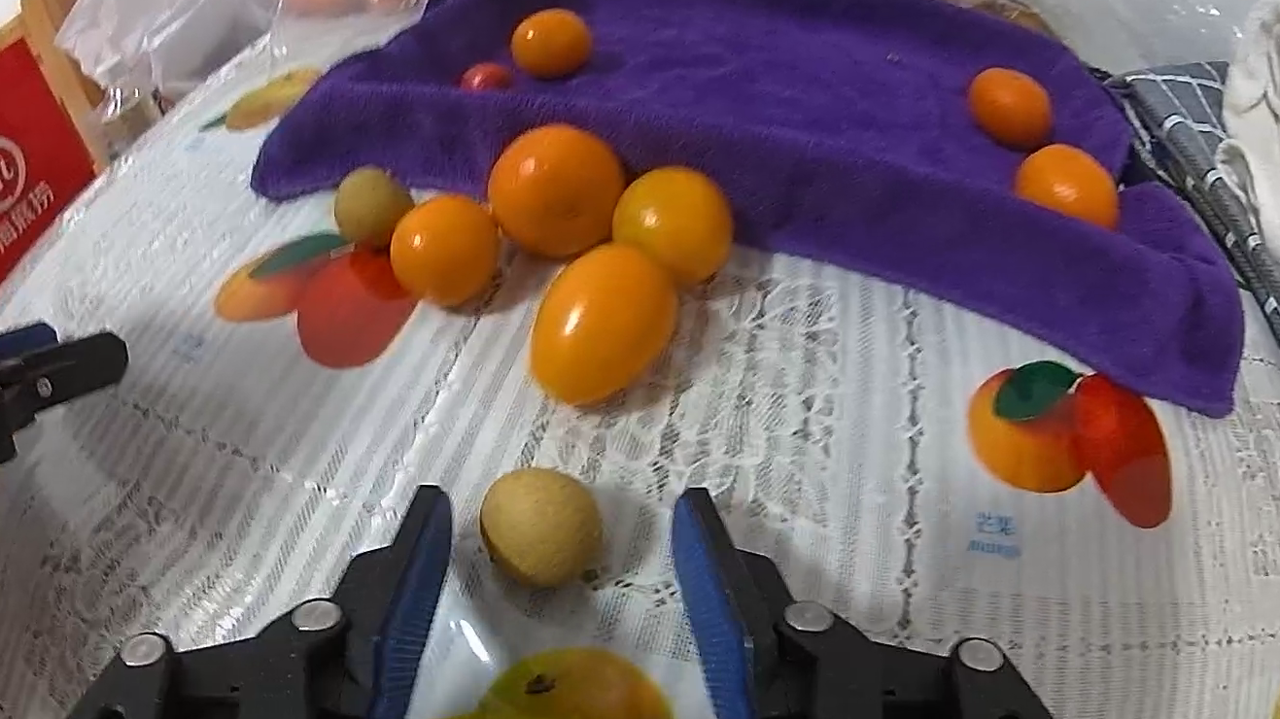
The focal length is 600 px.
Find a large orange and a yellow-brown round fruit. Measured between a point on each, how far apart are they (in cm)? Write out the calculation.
Large orange: pixel (558, 181), depth: about 15.8 cm
Yellow-brown round fruit: pixel (541, 528), depth: about 10.8 cm
Offset in the image plane: about 7.9 cm
Depth offset = 15.8 - 10.8 = 5.0 cm
Straight-line distance = sqrt(offset in the image plane^2 + depth offset^2) = sqrt(7.9^2 + 5.0^2) = 9.3 cm
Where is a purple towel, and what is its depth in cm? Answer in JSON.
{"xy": [817, 93], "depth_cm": 22.7}
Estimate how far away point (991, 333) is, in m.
0.146
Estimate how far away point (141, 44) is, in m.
0.402
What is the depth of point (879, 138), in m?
0.204
